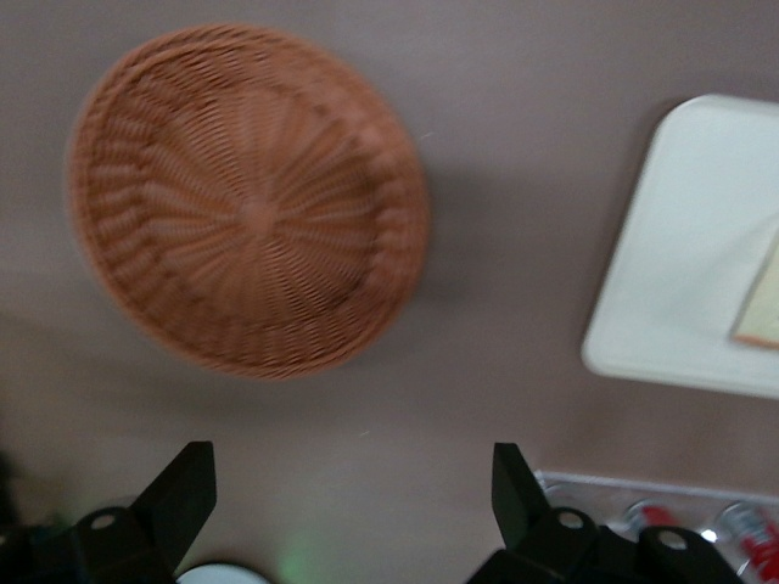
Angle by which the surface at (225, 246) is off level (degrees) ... 3°
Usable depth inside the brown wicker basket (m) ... 0.045 m
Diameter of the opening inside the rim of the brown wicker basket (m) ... 0.274 m
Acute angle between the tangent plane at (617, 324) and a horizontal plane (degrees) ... 2°
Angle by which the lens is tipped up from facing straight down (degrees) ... 23°
